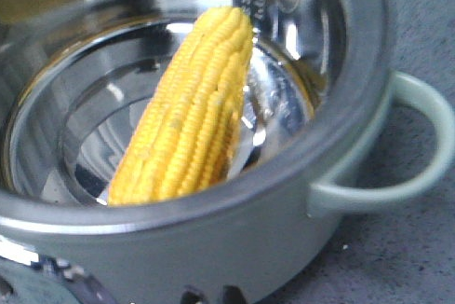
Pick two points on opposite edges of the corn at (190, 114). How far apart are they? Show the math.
Actual size ≈ 5.0 cm
Endpoints: (154, 97), (237, 136)
Size in pixels = √((237 − 154)² + (136 − 97)²) = 92 px
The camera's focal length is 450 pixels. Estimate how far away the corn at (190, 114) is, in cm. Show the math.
Depth = focal length × actual size / size in pixels = 450 × 5.0 / 92 = 24.5 cm
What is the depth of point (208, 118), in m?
0.23
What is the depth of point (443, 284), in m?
0.27
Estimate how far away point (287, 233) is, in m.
0.20
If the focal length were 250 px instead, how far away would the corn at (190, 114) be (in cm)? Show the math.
Depth = focal length × actual size / size in pixels = 250 × 5.0 / 92 = 13.6 cm
